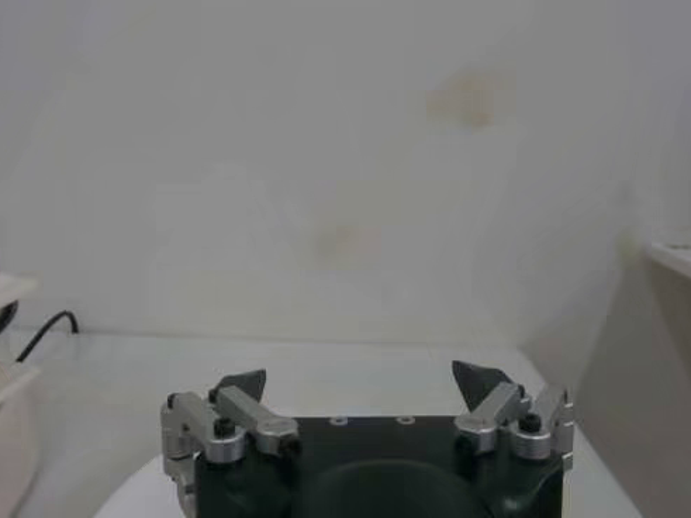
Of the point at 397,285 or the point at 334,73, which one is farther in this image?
the point at 397,285

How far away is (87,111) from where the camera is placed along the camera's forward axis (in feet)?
1.80

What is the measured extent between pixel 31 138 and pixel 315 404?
46.8 cm

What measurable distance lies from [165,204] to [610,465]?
73.9cm

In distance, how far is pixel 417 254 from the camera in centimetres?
59.8

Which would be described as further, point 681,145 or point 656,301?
point 656,301

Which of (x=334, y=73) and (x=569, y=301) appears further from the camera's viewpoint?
(x=569, y=301)

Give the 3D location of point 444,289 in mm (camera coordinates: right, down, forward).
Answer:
(129, 40, 612)

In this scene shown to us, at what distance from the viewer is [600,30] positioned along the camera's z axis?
520 millimetres

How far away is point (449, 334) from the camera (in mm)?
631

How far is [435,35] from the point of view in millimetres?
522

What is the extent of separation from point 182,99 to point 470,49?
337 millimetres

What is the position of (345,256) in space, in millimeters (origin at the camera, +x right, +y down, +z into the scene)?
(0, -3, 600)

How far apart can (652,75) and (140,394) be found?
681mm

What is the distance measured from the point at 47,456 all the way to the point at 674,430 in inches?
31.40

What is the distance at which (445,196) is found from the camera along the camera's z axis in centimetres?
57.6

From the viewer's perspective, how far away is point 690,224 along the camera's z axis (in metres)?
0.59

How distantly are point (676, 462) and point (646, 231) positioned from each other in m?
0.37

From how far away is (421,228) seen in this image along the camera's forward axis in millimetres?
589

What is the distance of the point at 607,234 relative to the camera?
590 mm

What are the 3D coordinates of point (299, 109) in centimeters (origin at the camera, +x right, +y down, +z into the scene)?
(-5.5, -17.5, 54.6)
